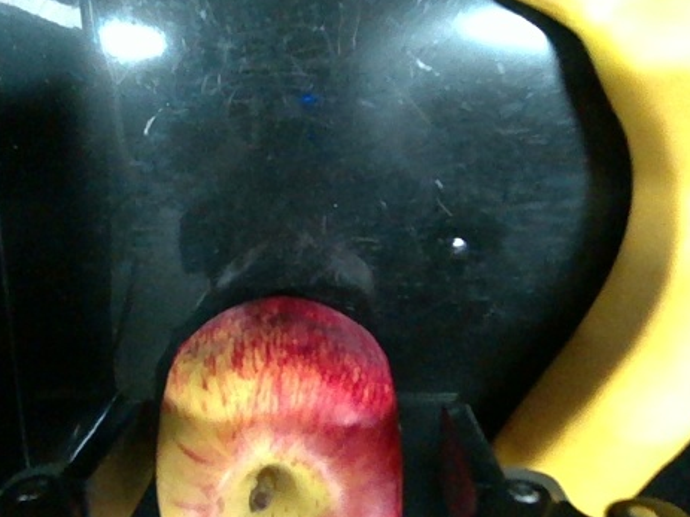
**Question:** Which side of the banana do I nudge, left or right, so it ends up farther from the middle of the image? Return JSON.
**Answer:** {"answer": "left"}

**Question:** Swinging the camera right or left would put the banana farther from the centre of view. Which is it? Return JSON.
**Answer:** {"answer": "left"}

